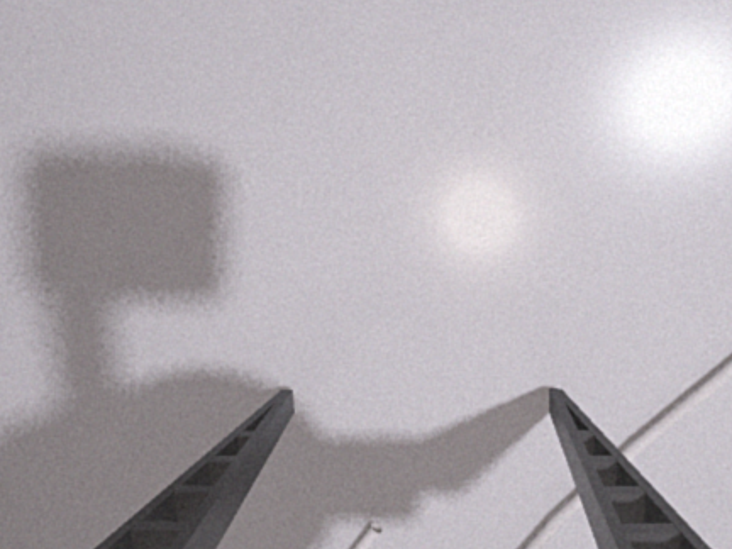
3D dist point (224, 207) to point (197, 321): 3.5 centimeters
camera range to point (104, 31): 15.9 centimeters
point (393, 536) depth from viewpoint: 17.7 centimeters
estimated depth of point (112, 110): 16.4 centimeters
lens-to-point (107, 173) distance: 16.8 centimeters
